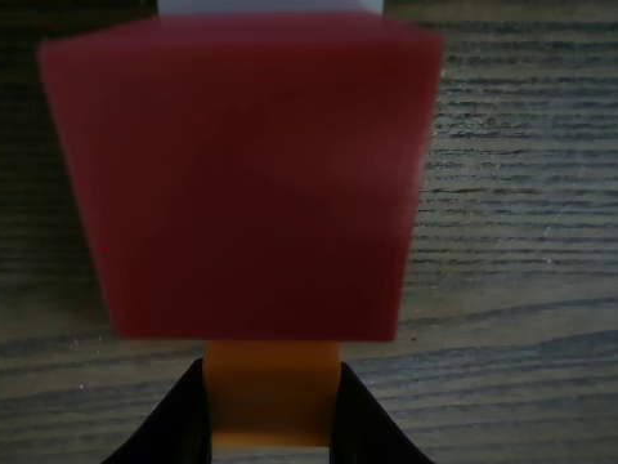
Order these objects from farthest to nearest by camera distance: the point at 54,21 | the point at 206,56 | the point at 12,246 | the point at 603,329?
the point at 603,329, the point at 12,246, the point at 54,21, the point at 206,56

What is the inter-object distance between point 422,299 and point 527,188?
0.109 ft

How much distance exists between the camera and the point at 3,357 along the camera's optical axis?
10.7 cm

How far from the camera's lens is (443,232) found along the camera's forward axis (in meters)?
0.09

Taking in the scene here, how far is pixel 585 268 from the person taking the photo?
10.1 centimetres

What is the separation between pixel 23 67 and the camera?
0.07 meters

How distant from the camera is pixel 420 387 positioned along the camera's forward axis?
0.12 m

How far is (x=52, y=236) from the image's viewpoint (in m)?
0.09

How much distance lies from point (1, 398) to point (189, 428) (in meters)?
0.09

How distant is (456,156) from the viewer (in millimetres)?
86

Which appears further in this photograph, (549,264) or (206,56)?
(549,264)

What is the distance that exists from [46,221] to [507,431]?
0.14 metres

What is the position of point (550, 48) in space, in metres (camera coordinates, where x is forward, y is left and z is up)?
(0.077, -0.042, 0.032)

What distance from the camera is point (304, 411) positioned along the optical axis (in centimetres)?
8.2

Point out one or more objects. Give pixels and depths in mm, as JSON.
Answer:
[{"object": "red cube", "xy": [242, 181], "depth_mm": 42}, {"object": "orange cube", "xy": [273, 386], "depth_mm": 80}]

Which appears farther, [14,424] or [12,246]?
[14,424]

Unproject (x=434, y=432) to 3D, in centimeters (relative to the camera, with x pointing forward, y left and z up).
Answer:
(13.0, -3.8, -6.1)
